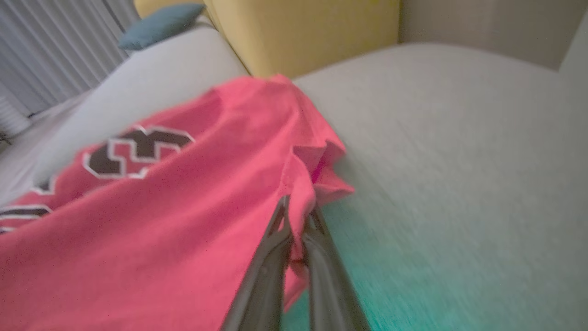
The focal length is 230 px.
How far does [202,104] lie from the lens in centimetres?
21.5

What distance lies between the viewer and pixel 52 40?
2.488m

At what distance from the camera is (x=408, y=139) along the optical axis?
17.5 centimetres

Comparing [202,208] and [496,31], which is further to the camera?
[496,31]

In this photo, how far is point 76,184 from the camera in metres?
0.150

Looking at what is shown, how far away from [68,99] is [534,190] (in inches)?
167.07

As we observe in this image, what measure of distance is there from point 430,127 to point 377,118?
4.4 cm

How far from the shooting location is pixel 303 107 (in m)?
0.205

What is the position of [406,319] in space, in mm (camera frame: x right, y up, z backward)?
(50, -60, -99)

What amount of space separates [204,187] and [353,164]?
10.7 cm

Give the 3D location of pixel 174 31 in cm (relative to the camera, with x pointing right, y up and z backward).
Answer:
(-69.4, 88.1, -128.0)

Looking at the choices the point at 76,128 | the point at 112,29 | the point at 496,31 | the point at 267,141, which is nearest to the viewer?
the point at 267,141

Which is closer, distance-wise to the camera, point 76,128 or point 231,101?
point 231,101

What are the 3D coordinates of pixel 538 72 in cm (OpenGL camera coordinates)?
(23.8, 10.8, -20.7)

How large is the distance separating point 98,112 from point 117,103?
0.164 feet

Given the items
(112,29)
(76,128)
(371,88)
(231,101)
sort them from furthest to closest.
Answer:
(112,29)
(76,128)
(371,88)
(231,101)

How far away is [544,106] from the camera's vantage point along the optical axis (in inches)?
6.67

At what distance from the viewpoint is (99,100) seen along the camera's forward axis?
582 millimetres

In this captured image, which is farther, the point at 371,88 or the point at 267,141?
the point at 371,88

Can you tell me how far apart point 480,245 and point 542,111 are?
5.59 inches

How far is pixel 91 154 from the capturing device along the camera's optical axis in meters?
0.157

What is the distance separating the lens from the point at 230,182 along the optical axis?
15.3cm

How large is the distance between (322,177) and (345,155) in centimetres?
3.7
